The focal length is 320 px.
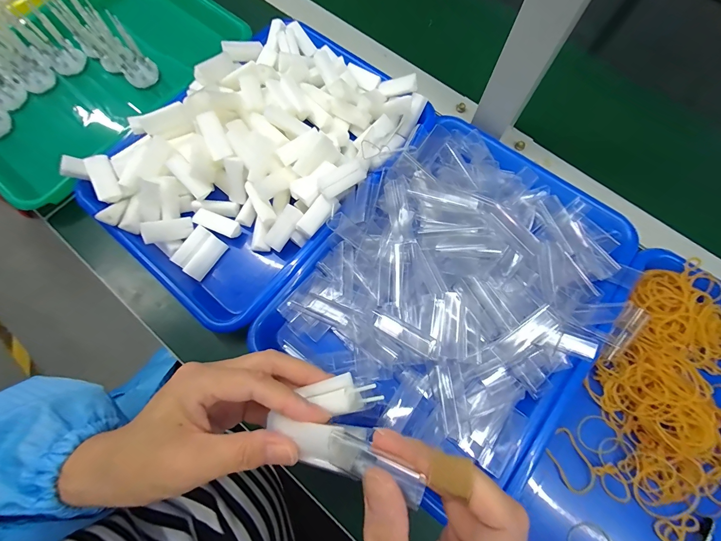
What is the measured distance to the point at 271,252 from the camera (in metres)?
0.34

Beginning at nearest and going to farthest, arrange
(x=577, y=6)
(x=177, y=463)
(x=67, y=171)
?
(x=177, y=463)
(x=577, y=6)
(x=67, y=171)

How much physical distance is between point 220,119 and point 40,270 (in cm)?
130.5

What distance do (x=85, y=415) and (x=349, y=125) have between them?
0.35m

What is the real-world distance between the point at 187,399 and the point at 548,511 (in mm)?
299

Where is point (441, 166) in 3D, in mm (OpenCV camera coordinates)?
(83, -107, 333)

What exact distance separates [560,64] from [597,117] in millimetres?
188

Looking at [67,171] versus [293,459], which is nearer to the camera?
[293,459]

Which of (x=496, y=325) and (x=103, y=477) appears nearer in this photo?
(x=103, y=477)

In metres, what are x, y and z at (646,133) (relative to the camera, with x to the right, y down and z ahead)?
(0.799, -0.384, 0.904)

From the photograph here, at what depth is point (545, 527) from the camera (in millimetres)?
268

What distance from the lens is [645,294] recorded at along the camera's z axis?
30.8cm

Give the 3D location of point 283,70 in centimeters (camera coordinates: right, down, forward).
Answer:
(-9.0, -23.3, 37.8)

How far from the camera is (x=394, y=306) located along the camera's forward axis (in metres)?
0.29

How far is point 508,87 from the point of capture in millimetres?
318

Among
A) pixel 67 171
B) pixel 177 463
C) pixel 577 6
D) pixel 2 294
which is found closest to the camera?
pixel 177 463

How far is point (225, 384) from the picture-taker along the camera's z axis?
19.5 centimetres

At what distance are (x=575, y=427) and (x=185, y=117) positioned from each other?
1.567ft

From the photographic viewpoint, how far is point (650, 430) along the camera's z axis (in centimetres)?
27.6

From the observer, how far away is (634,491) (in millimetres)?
271

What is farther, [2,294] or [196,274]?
[2,294]

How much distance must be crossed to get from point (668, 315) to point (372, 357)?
0.27 metres

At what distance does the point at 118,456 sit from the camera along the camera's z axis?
0.19 m
